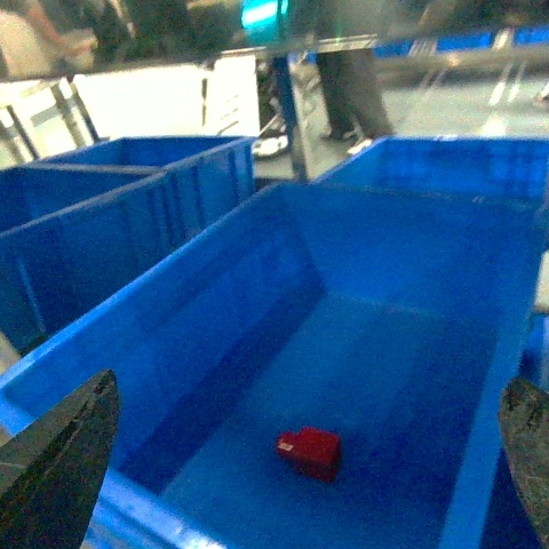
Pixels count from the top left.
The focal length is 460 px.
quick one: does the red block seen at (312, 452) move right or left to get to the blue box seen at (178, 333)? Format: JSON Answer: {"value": "left"}
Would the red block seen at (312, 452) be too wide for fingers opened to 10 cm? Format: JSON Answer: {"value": false}
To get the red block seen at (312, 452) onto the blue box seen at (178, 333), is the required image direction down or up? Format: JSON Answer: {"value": "up"}
